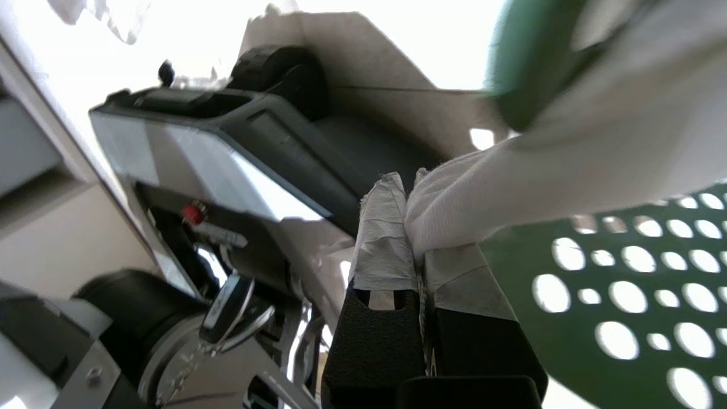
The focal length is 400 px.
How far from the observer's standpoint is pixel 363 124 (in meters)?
0.562

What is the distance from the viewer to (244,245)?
1.555 ft

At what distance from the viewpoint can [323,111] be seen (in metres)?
0.600

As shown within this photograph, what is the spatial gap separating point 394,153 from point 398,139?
0.187ft

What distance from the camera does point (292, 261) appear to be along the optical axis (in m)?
0.416

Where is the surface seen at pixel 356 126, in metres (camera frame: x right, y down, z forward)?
(-0.009, -0.108, 0.547)

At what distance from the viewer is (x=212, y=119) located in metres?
0.363

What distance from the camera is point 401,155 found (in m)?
0.518

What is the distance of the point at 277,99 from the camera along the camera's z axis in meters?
0.399

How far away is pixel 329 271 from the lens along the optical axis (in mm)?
396

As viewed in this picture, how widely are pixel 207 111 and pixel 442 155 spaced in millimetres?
310

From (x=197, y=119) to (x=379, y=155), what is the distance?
20.8 cm

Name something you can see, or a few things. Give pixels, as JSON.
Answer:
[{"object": "green basket", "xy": [645, 297]}]

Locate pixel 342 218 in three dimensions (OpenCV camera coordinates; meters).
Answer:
(-0.019, 0.012, 0.365)
